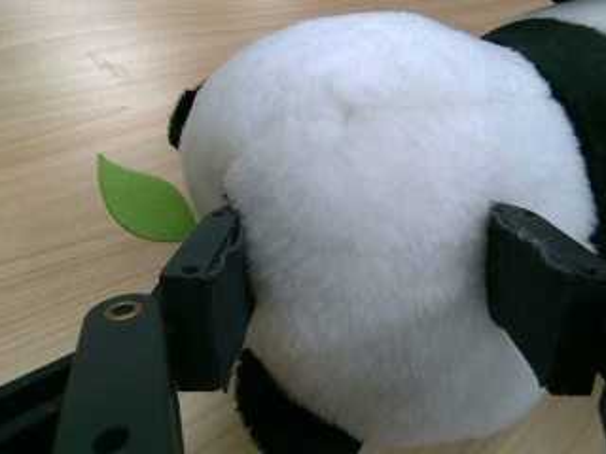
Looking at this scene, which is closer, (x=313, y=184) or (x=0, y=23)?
(x=313, y=184)

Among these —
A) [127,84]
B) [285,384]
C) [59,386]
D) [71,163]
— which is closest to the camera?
[59,386]

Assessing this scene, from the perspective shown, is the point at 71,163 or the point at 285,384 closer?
the point at 285,384

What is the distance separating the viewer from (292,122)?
8.4 cm

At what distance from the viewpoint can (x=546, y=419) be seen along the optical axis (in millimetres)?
166

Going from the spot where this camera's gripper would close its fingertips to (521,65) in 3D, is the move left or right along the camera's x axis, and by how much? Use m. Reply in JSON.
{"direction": "right", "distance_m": 0.038}

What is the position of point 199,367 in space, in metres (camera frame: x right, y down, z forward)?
(-0.018, 0.024, 0.072)

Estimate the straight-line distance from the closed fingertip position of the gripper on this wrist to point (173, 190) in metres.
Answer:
0.115

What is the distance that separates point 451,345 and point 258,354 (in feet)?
0.139

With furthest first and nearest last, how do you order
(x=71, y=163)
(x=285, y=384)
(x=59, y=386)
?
1. (x=71, y=163)
2. (x=285, y=384)
3. (x=59, y=386)

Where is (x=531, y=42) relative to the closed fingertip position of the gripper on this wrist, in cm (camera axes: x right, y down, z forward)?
(4.9, -5.4, 0.2)

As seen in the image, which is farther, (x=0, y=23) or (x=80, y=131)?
(x=0, y=23)

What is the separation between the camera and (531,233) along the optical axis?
72 millimetres

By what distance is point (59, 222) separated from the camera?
0.174 meters

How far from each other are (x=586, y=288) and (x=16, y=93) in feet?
0.817

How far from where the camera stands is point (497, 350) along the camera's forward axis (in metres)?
0.085

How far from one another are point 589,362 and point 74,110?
0.762 ft

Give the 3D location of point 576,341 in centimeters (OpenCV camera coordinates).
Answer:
(4.3, 1.8, 6.2)

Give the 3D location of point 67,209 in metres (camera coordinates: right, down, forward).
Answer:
(-0.099, -0.008, 0.178)

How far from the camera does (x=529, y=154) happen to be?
89 millimetres

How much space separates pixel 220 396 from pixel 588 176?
0.133 m

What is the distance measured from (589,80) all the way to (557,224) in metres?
0.051

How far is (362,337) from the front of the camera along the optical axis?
80 millimetres

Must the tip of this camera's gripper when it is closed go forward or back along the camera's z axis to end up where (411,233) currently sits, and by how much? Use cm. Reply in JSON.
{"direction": "back", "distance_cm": 3.2}

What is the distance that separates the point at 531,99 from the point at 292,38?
0.058m

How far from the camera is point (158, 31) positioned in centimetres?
26.4

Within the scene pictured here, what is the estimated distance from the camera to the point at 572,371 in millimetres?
63
